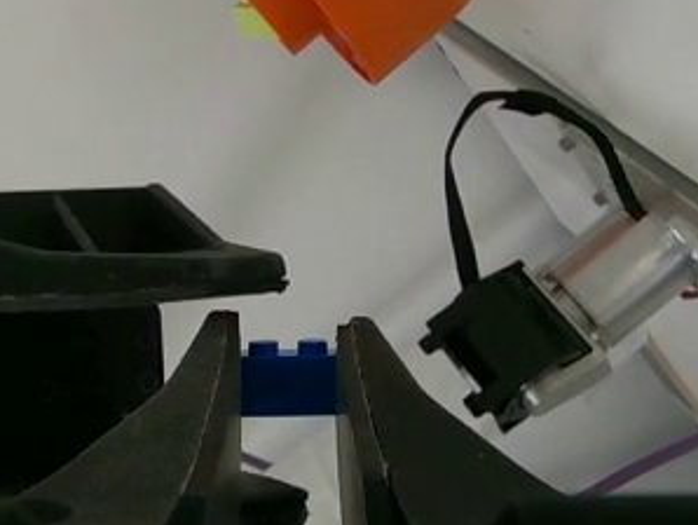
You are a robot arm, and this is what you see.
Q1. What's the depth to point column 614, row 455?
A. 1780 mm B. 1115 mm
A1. B. 1115 mm

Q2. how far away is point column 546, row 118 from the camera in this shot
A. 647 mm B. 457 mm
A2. A. 647 mm

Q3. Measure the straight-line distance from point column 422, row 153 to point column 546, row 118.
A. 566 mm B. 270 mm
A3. B. 270 mm

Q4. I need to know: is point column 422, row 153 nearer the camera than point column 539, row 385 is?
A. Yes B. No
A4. B. No

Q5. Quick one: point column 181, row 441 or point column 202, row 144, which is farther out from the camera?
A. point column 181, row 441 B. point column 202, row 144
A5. B. point column 202, row 144

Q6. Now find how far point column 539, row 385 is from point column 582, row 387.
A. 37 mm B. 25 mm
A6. A. 37 mm

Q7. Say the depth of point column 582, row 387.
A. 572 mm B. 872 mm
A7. A. 572 mm

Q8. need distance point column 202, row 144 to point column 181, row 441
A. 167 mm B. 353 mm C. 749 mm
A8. C. 749 mm

